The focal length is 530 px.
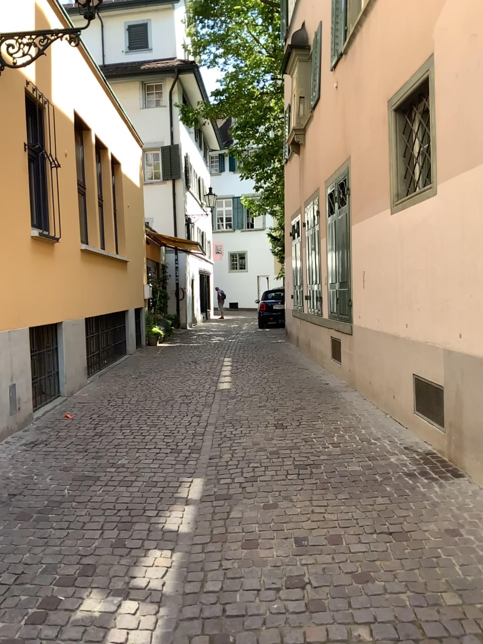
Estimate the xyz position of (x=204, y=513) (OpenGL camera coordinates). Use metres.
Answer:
(-0.25, -1.25, -3.46)

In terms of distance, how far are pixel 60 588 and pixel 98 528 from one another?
2.05ft

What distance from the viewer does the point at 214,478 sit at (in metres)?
4.07

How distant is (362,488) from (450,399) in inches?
41.3

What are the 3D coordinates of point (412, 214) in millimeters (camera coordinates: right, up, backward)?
(1507, 942, -4734)

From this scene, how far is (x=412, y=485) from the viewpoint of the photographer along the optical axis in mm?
3707

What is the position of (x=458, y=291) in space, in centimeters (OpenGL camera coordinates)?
(160, 21, -397)

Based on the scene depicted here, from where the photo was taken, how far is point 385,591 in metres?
2.50

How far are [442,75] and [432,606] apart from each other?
3.57m

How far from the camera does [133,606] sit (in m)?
2.50

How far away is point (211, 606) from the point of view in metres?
2.48

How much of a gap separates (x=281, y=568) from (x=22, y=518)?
5.66ft

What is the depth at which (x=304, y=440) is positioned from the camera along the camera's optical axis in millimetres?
4895

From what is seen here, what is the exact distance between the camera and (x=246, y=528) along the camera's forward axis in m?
3.22

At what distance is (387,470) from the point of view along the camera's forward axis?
402cm

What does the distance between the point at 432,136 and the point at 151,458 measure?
3.50 meters

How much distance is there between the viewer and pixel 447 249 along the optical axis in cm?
411
